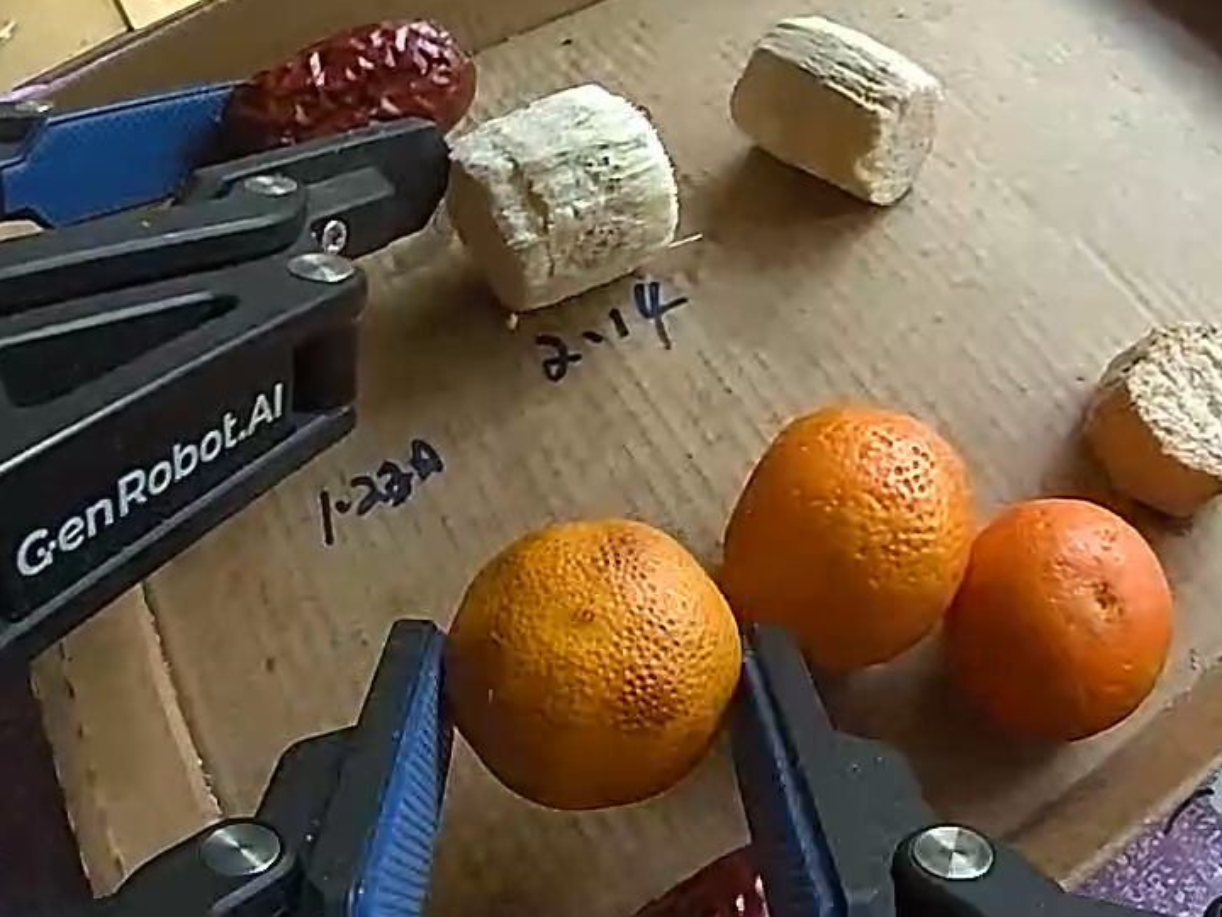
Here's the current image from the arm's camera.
Prompt: the orange located at column 591, row 652 how wide
In centimetres, please.
Response: 3.2

Prompt: The orange located at column 591, row 652 and the red date located at column 384, row 70: which of them is farther from the lens?
Response: red date

Prompt: From the camera, how far is the tray, in centimetres?
Response: 19.6

